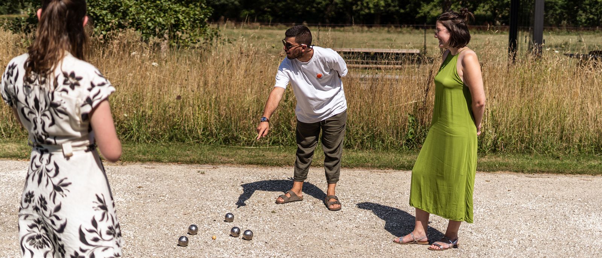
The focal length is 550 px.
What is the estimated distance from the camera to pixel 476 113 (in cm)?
380

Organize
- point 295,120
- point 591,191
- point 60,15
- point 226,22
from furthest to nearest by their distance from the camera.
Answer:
point 226,22 → point 295,120 → point 591,191 → point 60,15

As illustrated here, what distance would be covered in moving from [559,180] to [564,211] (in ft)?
3.59

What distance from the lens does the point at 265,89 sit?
7852 millimetres

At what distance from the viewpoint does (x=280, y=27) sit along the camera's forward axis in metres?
31.3

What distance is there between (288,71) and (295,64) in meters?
0.09

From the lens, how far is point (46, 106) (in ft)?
7.32

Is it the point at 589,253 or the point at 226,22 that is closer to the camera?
the point at 589,253

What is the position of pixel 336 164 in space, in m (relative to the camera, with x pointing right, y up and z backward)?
(0.33, -0.33, -5.15)

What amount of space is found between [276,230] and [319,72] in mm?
1383

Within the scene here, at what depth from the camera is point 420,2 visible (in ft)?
144

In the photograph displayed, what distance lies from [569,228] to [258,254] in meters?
2.59

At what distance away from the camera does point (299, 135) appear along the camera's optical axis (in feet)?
16.8

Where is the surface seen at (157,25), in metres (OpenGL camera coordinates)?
(-2.72, 1.95, -10.49)

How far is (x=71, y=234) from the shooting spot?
7.79 feet

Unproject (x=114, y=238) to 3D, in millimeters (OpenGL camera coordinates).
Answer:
(-831, -487, -2473)

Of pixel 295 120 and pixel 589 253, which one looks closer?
pixel 589 253

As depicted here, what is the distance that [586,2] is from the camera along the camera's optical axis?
10.7m

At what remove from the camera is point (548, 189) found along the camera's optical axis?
568 centimetres

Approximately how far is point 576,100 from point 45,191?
6910mm

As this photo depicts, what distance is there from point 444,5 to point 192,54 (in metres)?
22.9

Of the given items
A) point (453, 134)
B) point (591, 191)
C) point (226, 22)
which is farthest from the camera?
point (226, 22)

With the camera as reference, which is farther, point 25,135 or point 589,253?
point 25,135
